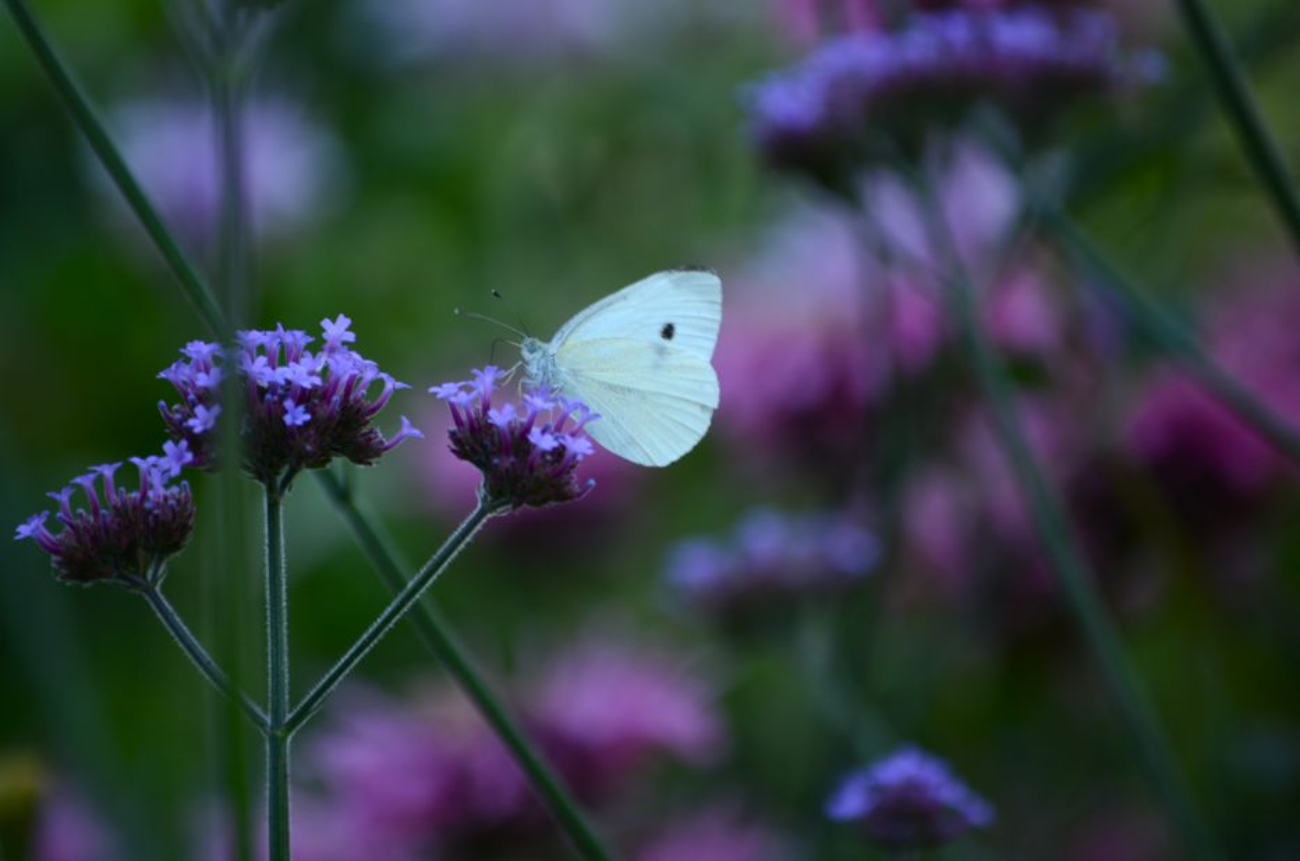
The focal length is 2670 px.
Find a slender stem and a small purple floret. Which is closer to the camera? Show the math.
Slender stem: at (276, 684), depth ≈ 38.4 cm
Small purple floret: at (909, 801), depth ≈ 46.0 cm
Compare the depths: 38.4 < 46.0
Closer to the camera: slender stem
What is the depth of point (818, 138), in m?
0.584
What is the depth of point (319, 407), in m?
0.416
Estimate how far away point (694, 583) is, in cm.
62.3
